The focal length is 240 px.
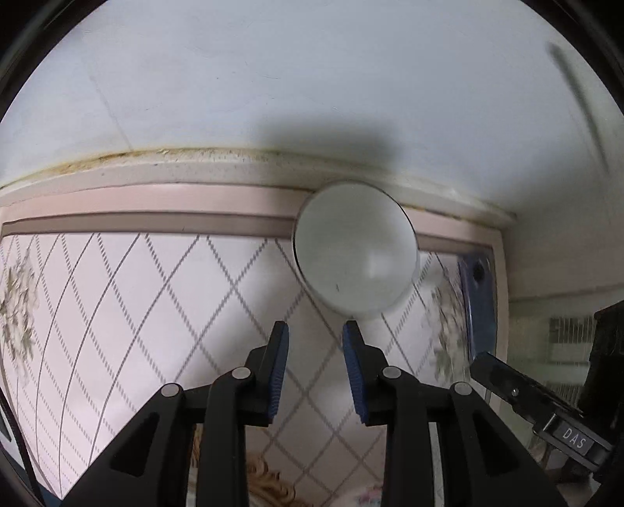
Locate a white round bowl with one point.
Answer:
(355, 254)

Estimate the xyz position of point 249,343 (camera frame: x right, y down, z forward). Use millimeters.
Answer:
(-58, 71, 205)

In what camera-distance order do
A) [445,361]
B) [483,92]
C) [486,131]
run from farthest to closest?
[445,361] > [486,131] > [483,92]

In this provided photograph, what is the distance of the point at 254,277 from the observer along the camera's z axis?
0.708ft

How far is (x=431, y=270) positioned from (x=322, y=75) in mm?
246

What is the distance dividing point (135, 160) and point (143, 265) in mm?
107

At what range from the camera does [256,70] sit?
11.6cm

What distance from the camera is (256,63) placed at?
0.359 feet

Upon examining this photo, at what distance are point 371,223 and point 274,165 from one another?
0.104 meters

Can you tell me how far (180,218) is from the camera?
205 mm

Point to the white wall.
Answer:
[312, 77]

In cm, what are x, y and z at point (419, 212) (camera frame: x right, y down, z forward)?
(13.5, -6.7, 28.1)

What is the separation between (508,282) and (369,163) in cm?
37.7

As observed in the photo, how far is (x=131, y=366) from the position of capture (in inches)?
6.63

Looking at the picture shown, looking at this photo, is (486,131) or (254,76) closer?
(254,76)

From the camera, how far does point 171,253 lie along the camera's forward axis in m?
0.198

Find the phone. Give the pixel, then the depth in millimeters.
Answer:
(477, 304), 285 millimeters

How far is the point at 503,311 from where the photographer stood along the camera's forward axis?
0.313 meters

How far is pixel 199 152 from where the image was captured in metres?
0.188

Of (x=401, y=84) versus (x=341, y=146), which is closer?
(x=401, y=84)
